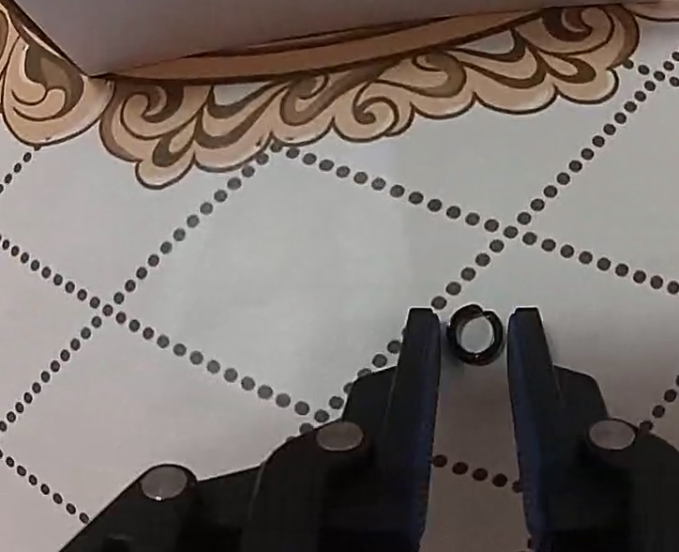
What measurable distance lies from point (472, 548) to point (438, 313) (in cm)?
5.9

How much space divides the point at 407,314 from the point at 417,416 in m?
0.048

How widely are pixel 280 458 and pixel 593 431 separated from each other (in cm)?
4.5

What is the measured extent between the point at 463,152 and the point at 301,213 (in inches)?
1.74

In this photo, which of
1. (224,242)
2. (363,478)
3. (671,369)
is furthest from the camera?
(224,242)

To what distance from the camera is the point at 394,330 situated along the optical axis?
137 millimetres

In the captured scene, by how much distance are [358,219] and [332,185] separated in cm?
1.1

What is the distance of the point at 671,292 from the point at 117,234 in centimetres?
14.7

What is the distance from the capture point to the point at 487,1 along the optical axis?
140 mm

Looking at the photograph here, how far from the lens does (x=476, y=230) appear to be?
13.8 cm

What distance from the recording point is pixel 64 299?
0.500ft

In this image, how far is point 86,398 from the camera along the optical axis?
0.147m

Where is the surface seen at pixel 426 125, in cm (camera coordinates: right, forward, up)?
(2.2, 14.4, 3.9)

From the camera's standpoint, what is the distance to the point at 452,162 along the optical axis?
5.57 inches

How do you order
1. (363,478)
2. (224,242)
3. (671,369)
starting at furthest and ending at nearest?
(224,242) → (671,369) → (363,478)

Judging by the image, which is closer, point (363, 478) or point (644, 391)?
point (363, 478)

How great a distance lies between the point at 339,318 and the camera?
140 mm

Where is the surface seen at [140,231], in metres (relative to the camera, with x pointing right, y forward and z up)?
(-0.055, 0.152, 0.010)

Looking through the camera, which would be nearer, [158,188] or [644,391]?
[644,391]

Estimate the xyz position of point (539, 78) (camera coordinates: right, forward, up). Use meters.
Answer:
(0.053, 0.141, 0.053)

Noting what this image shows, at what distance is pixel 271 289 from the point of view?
0.471 feet

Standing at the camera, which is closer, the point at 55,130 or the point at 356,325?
the point at 356,325

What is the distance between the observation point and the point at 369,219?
0.468ft
